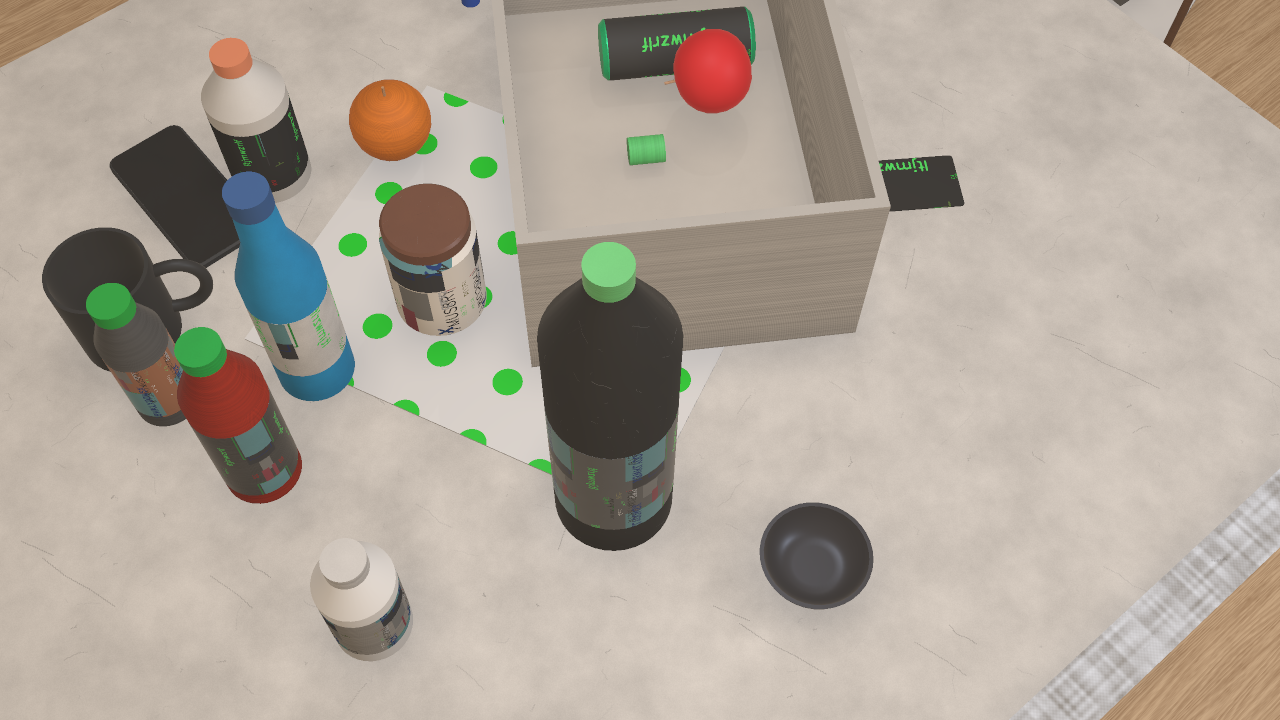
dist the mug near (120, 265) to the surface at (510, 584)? Around 402 millimetres.
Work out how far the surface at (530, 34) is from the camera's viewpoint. 1249 millimetres or so.
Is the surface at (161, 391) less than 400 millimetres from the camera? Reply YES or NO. NO.
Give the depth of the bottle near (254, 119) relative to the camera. Somewhere near 1069 millimetres.
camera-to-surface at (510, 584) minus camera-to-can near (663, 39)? Approximately -190 millimetres.
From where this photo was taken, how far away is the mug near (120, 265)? Roughly 1076 millimetres.
